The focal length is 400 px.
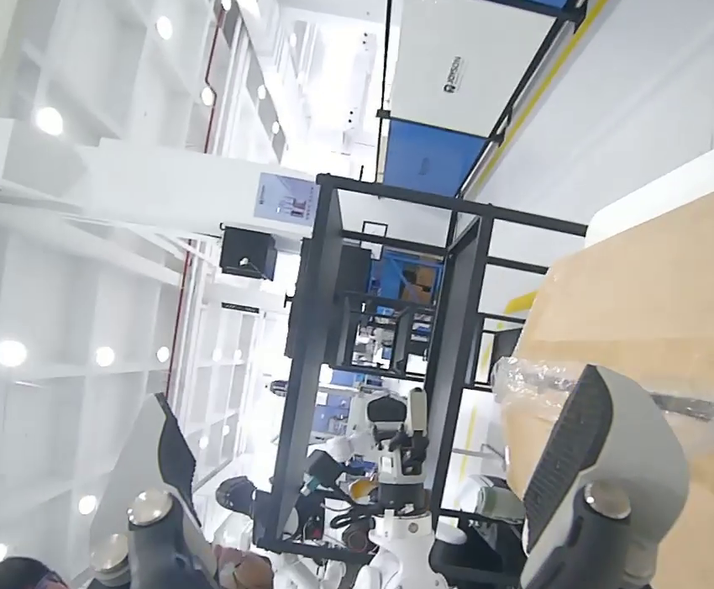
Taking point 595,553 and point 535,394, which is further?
point 535,394

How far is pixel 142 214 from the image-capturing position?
408.5 centimetres

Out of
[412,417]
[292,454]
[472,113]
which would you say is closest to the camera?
[412,417]

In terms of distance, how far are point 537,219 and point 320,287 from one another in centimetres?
47.7

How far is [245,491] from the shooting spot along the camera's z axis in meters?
1.675

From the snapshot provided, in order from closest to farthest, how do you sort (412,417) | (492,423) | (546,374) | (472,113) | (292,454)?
(546,374) < (412,417) < (292,454) < (492,423) < (472,113)

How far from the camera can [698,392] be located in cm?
17.8

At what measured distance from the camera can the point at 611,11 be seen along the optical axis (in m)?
1.949

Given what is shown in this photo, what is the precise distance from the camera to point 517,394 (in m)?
0.383

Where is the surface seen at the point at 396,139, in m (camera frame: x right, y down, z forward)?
(0.347, -1.350, 3.754)

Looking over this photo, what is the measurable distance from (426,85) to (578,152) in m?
1.487

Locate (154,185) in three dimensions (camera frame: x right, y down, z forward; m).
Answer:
(-1.912, -1.004, 4.090)

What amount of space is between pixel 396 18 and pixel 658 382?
2989mm

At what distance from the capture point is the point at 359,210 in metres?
4.100

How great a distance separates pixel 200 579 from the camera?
64 mm

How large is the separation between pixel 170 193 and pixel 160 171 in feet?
0.729

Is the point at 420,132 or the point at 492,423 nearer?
the point at 492,423

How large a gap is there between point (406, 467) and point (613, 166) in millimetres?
1760

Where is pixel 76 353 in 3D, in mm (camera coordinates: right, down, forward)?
(-2879, 616, 4291)

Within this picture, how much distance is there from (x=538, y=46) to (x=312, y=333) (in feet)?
8.565

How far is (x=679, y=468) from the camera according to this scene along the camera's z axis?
0.069 m

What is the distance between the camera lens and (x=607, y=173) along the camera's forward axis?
1.718 metres

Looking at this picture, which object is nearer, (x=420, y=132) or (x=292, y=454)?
(x=292, y=454)
